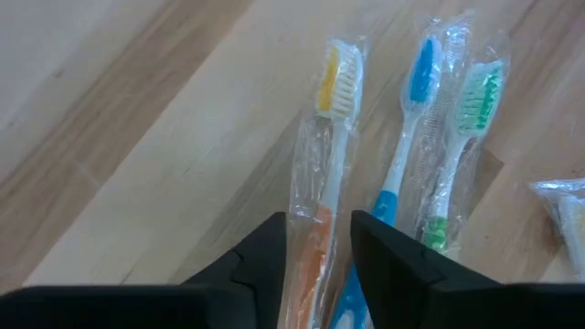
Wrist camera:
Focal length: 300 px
Can you tell how far the orange toothbrush near column 335, row 174 is from the camera in cm? Tell me briefly.

Around 12.3 centimetres.

Could you estimate how far the surface at column 520, row 147 is from the camera in cm? Tell me briefly.

13.1 centimetres or so.

depth of the surface at column 234, row 94
Use cm. Tell me briefly.

12.1 centimetres, roughly.

Estimate the distance that separates the surface at column 377, row 241 and the orange toothbrush near column 335, row 174. Use cm. Tell me briefly.

About 4.6 centimetres, straight-line.

Need the closer of the surface at column 26, row 38 and the surface at column 377, row 241 to the camera. Answer in a sentence.

The surface at column 377, row 241 is nearer.

Let me know the depth of the surface at column 52, row 106. Use cm. Tell me briefly.

Depth: 11.4 centimetres.

In three-dimensional space, how far apart are the surface at column 26, row 38 and the surface at column 234, row 94 in cm? Tell me briefly.

Roughly 8.3 centimetres in a straight line.

the depth at the surface at column 79, row 125 in cm? Answer in a sentence.

Its depth is about 11.5 centimetres.

